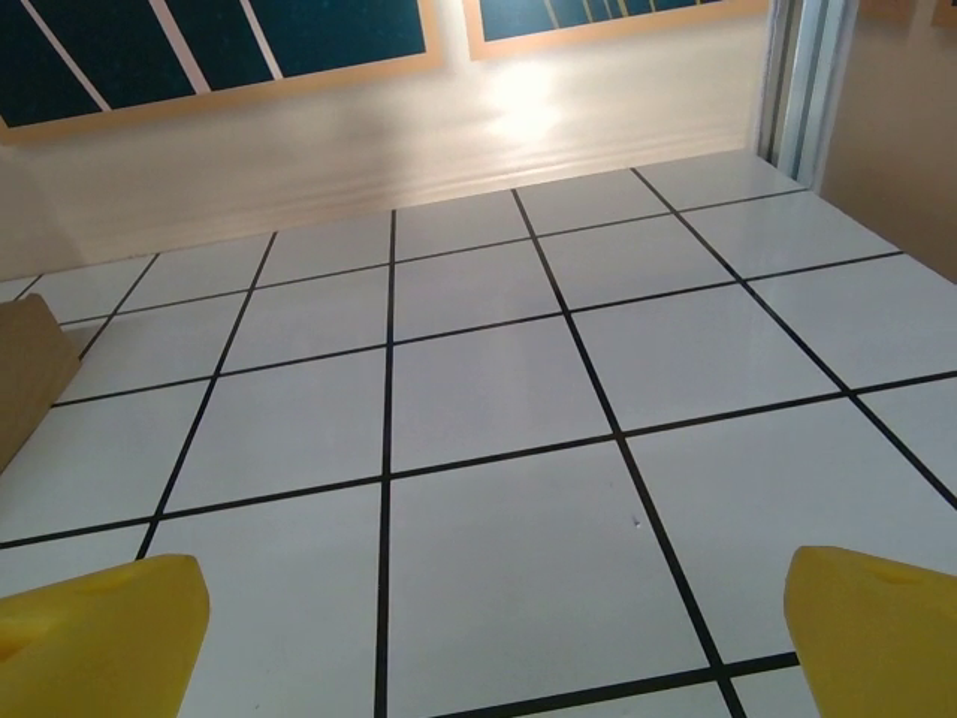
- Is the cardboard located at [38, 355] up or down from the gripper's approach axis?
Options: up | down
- down
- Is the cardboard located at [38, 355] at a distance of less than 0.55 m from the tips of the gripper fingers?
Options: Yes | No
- Yes
